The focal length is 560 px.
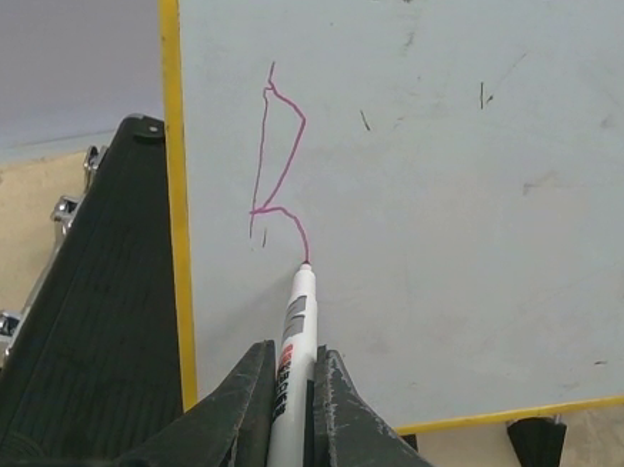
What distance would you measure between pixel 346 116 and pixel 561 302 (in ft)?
0.44

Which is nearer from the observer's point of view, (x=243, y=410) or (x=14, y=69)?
(x=243, y=410)

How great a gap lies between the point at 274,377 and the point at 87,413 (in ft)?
0.48

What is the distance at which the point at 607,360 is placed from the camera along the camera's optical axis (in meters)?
0.27

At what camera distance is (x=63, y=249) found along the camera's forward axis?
0.30m

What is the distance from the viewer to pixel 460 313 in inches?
9.07

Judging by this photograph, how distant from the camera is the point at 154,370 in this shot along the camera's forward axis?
262 mm

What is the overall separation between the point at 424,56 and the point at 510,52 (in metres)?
0.03

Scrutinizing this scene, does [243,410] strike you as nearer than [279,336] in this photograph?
Yes

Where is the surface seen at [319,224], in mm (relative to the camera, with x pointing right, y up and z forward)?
(3, 3, 198)

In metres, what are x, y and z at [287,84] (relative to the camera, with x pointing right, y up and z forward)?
(-0.007, 0.046, 0.177)

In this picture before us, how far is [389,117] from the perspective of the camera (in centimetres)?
19.0

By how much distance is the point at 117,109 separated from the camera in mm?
506

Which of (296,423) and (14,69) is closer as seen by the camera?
(296,423)

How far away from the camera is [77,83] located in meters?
0.46

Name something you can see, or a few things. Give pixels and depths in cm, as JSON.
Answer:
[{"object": "white marker", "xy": [289, 396], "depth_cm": 12.2}, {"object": "thin purple-magenta scrawl", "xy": [274, 153], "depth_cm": 18.4}]

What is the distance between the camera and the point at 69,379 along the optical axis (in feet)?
0.80

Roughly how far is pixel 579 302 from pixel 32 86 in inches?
16.19
